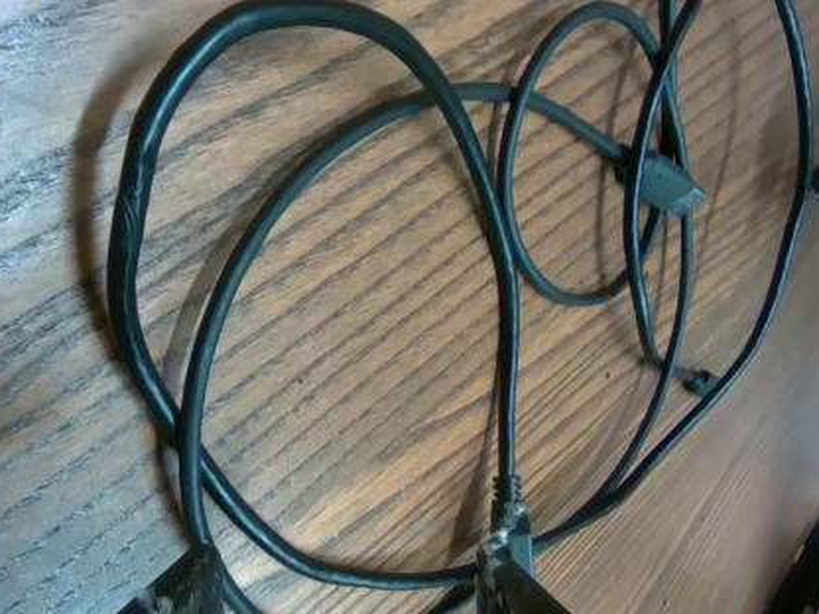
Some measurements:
The small plug seen at 672,187: still ahead of the fingertips after they advance 36 cm in the direction they face? Write 1 for yes and 0 for no.
0
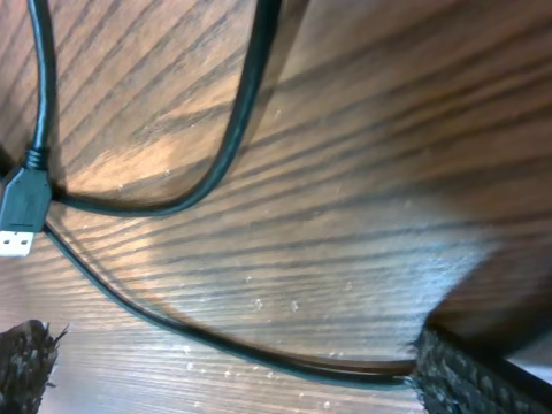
The USB plug seen at 17,225: still ahead of the fingertips after they advance 3 cm in the direction they face? Write 1 for yes and 0 for no.
1
